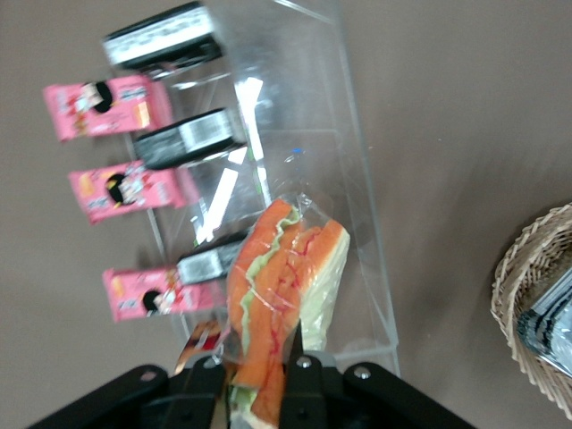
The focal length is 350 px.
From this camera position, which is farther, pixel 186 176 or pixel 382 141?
pixel 382 141

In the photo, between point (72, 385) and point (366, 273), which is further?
point (72, 385)

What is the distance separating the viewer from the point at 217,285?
1.231 feet

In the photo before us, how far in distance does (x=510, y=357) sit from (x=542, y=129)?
27.4 cm

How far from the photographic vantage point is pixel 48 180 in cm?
41.7

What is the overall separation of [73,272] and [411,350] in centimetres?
44.2

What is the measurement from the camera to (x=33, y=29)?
381 mm

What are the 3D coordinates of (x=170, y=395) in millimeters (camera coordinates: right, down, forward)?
(-30, 45, 86)

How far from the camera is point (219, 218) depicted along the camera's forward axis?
0.41m

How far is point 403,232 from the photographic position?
1.304 ft

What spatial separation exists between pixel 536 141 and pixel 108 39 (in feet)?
1.36

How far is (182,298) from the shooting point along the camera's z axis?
36.2 centimetres

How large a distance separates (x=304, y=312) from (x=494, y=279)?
1.145 feet

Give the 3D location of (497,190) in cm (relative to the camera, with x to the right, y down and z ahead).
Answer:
(23.0, -2.7, 37.9)

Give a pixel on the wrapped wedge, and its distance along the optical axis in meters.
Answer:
(281, 294), 0.138 meters

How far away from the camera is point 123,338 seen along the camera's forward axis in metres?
0.46

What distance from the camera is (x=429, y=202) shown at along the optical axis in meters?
0.39

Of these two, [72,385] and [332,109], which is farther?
[72,385]
